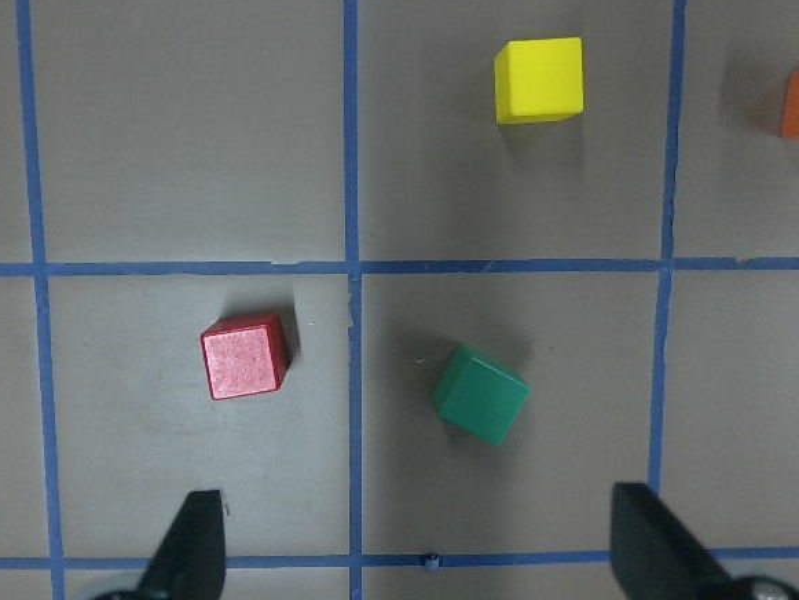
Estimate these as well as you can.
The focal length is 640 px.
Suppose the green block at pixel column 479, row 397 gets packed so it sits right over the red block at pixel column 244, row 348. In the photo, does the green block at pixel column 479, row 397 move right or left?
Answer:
left
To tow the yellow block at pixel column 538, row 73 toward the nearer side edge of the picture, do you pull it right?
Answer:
yes
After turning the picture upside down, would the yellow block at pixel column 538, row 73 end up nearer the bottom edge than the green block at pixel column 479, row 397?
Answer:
yes
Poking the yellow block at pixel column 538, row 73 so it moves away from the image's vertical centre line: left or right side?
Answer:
left
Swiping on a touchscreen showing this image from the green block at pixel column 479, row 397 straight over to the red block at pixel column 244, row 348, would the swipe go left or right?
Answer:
left
